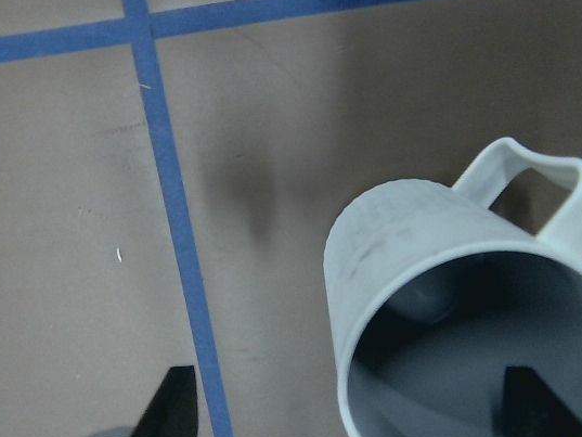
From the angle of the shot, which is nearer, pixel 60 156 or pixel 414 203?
pixel 414 203

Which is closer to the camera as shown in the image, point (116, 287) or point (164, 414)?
point (164, 414)

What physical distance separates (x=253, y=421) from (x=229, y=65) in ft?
0.579

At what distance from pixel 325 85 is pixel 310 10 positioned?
0.099 feet

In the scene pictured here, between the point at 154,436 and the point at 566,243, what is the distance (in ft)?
0.406

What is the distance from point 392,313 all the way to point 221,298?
0.082 meters

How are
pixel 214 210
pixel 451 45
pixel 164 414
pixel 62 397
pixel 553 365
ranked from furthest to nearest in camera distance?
pixel 62 397 → pixel 214 210 → pixel 451 45 → pixel 553 365 → pixel 164 414

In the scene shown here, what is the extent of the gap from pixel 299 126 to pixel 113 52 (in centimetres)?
8.2

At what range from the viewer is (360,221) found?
19.2cm

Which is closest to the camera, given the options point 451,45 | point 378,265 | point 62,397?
point 378,265

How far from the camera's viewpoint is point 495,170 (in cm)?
22.3

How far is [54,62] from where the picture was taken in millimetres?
208

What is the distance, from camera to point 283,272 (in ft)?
0.778

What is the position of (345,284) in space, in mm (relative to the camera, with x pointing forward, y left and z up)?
(166, -18, -22)

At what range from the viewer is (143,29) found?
0.205 meters

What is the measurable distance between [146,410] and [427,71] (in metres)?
0.167

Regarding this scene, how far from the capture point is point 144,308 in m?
0.241

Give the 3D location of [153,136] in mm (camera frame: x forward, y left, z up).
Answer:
(217, 59, 35)

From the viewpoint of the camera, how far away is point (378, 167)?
223 mm

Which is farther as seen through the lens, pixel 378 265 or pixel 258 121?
pixel 258 121

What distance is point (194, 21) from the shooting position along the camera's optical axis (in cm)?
20.4

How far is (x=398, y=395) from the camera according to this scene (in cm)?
19.7

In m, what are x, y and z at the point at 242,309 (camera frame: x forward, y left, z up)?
(0.242, 0.023, -0.044)
